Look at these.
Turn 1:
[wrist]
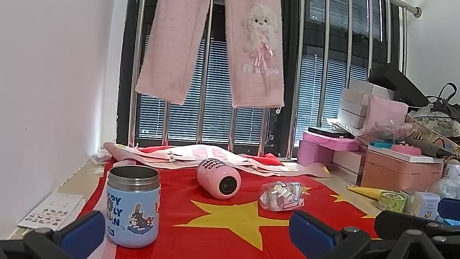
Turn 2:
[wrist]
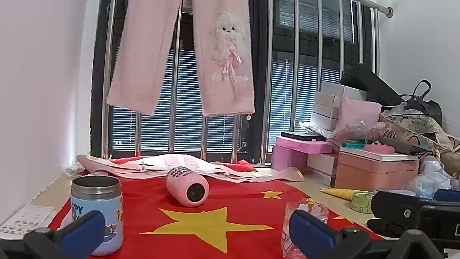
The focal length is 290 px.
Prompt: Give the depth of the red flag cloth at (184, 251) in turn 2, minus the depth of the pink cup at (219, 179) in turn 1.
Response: -210mm

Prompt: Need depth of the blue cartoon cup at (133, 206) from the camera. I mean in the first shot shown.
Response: 403mm

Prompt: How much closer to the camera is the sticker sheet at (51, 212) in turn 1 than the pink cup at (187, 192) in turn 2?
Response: 169mm

